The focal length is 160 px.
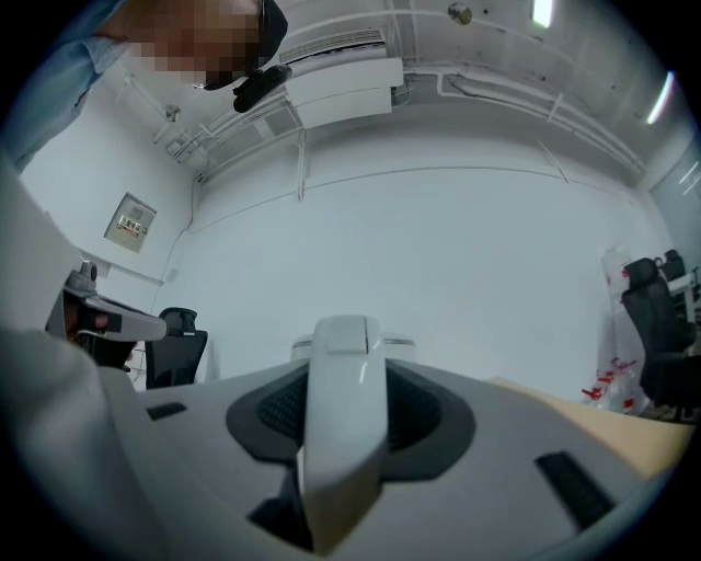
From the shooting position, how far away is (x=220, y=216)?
1.313 meters

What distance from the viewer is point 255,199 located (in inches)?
48.70

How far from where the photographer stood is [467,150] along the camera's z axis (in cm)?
94.4

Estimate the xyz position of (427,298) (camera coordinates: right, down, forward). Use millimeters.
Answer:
(357, 93, 744)

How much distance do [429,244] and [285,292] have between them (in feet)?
2.746

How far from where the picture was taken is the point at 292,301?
88.7 cm

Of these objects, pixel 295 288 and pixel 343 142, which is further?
pixel 343 142

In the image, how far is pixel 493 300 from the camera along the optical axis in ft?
2.180

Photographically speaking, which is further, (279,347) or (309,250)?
(309,250)

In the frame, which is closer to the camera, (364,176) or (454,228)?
(454,228)

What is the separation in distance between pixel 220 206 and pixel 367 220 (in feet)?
5.144

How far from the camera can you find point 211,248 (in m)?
1.213

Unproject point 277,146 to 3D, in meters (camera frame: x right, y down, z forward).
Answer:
(-0.807, -1.435, 1.421)

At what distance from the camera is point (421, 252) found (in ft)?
2.661

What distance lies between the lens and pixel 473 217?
797mm

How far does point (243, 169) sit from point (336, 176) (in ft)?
4.204

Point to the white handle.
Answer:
[345,404]

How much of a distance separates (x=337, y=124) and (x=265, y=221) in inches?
52.48
